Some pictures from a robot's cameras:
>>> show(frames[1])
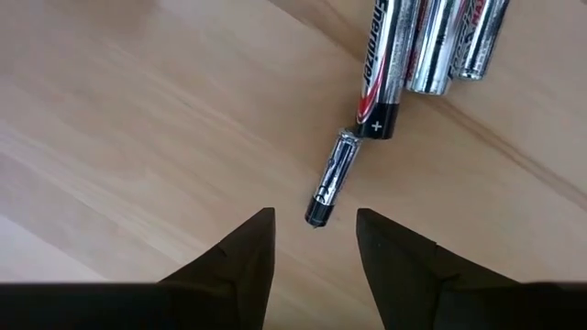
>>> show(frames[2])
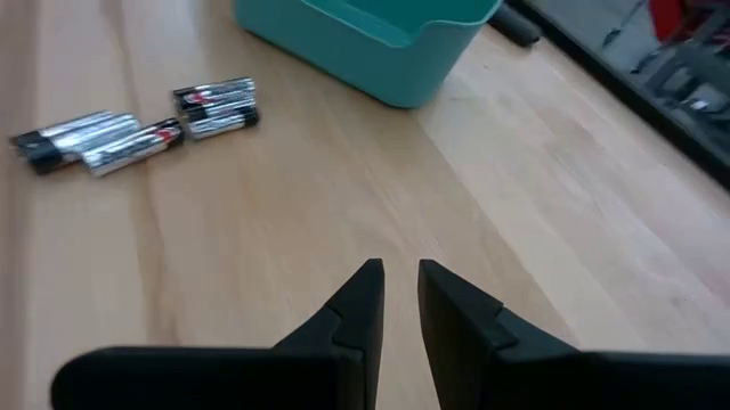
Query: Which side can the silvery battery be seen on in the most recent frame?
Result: left
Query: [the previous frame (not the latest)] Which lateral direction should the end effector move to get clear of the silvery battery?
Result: left
